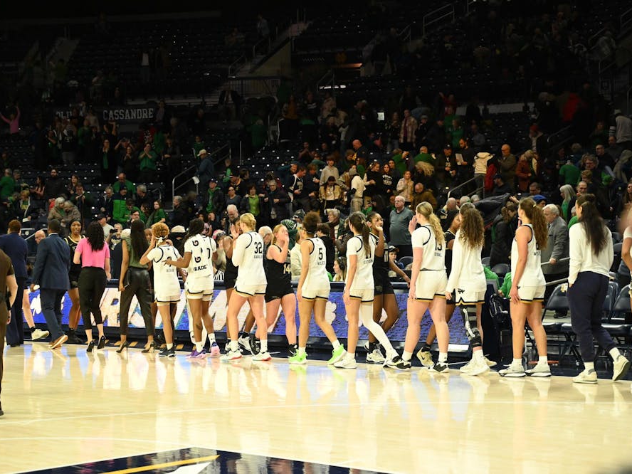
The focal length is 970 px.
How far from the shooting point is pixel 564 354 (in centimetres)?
1207

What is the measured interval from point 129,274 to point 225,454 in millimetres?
7868

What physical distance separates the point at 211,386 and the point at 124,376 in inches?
57.6

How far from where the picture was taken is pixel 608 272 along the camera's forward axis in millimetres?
10360

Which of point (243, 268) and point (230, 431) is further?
point (243, 268)

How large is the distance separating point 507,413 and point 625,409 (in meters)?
1.06

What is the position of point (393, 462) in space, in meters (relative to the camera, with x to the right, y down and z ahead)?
(0.52, 1.49, 6.42)

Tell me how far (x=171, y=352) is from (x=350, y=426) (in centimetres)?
610

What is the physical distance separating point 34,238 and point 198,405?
13302 mm

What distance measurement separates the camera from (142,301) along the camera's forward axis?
557 inches

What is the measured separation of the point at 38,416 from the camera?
8.51 meters

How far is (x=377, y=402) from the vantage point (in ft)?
29.9

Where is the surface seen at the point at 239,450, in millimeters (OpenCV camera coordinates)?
(-541, 1512, 6841)

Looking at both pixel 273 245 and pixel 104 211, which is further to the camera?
pixel 104 211

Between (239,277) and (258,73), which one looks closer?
(239,277)

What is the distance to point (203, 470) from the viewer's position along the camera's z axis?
6137 millimetres

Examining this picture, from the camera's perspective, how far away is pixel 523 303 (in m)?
10.7

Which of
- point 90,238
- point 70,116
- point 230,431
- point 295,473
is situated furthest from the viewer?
point 70,116

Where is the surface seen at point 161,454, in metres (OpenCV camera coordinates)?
(-1.07, 1.51, 6.70)

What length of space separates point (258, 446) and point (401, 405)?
228 centimetres

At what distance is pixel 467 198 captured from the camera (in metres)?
15.2

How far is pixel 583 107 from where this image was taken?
63.1 ft

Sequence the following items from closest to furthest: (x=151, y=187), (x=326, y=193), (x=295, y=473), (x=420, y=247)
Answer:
1. (x=295, y=473)
2. (x=420, y=247)
3. (x=326, y=193)
4. (x=151, y=187)
